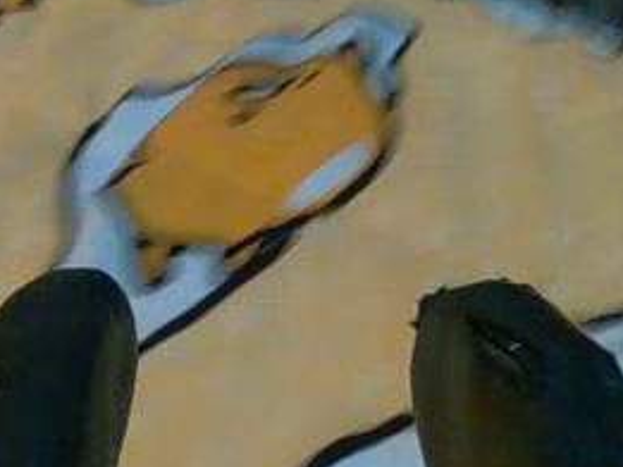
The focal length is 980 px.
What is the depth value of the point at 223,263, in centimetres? Looks like 35.8 centimetres.
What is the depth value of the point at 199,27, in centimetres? Looks like 51.8 centimetres.
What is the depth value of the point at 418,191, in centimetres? Looks like 39.9 centimetres.
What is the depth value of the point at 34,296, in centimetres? Looks like 9.2 centimetres.
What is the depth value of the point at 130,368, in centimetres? Looks like 10.0 centimetres.
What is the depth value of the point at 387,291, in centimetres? Looks like 35.1 centimetres.
